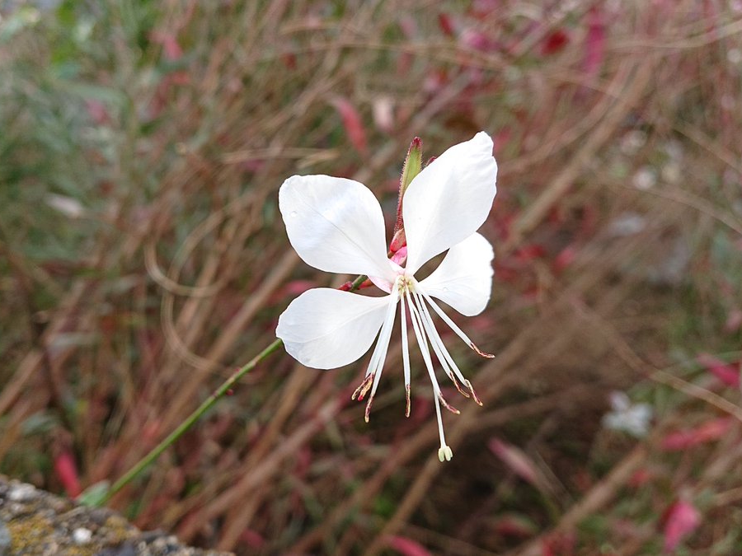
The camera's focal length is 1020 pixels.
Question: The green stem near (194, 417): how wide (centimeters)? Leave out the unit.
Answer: 0.1

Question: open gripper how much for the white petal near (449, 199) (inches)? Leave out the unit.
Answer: 0.4

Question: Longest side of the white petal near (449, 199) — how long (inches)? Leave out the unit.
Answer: 0.7

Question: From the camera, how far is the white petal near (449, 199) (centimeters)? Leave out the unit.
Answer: 12.0

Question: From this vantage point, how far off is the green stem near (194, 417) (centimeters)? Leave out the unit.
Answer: 13.3

